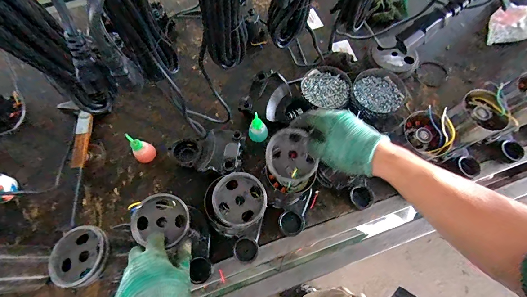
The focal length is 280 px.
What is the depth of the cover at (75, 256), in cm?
44.3
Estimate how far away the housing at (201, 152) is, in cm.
66.6
